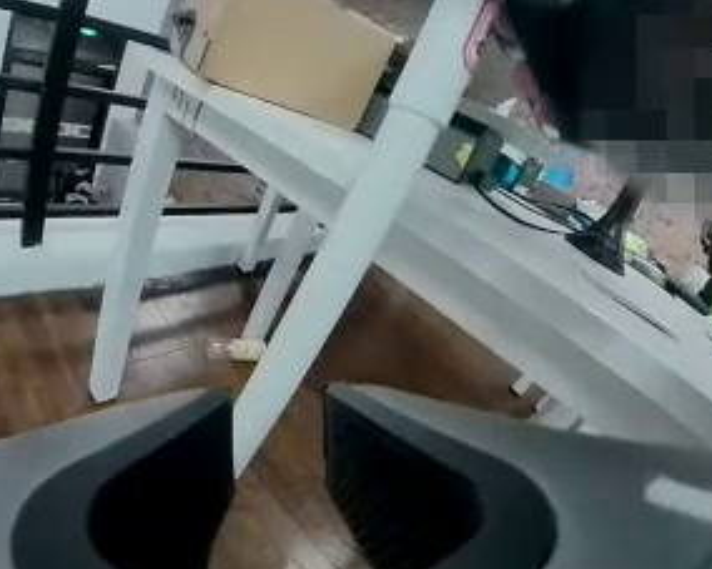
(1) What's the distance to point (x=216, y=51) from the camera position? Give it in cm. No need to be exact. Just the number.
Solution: 31
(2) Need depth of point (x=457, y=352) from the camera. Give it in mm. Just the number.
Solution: 1796
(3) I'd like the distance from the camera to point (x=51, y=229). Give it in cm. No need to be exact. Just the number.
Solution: 88
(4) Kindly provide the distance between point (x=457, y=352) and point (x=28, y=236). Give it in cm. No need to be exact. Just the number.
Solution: 174
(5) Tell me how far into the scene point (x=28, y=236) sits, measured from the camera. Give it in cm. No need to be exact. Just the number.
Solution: 79
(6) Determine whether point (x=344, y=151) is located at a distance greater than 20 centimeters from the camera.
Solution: Yes
